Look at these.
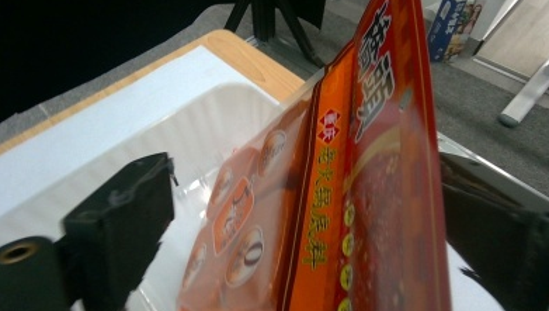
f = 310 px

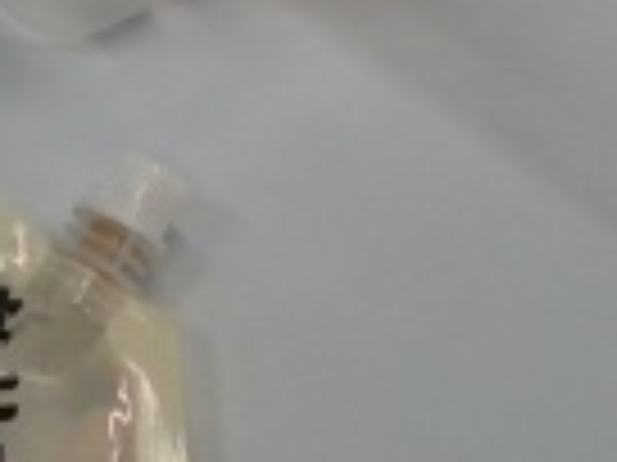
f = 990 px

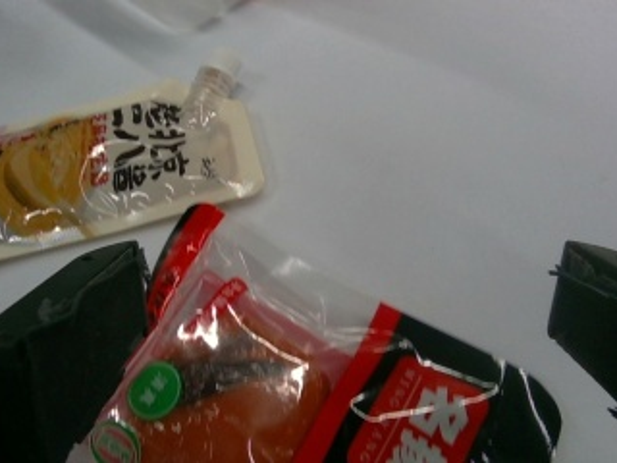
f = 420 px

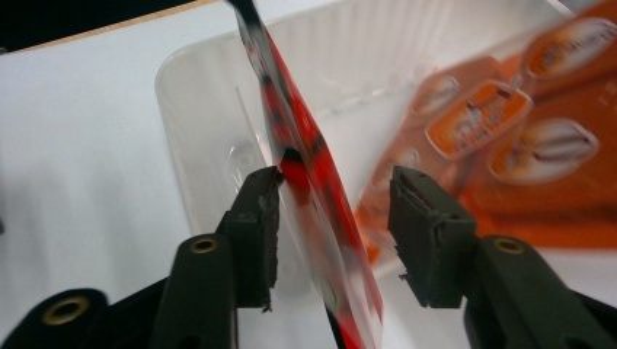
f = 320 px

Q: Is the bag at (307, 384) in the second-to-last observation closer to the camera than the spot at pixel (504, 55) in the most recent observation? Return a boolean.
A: true
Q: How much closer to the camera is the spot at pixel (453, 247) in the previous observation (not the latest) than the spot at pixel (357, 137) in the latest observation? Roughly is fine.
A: 77 millimetres
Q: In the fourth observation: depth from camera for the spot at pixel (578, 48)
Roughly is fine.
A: 148 millimetres
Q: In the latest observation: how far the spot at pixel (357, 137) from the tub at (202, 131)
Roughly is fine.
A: 117 millimetres
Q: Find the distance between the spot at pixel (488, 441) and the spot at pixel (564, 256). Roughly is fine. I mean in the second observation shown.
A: 50 millimetres
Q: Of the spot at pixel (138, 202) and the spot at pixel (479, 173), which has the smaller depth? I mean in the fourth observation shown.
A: the spot at pixel (479, 173)
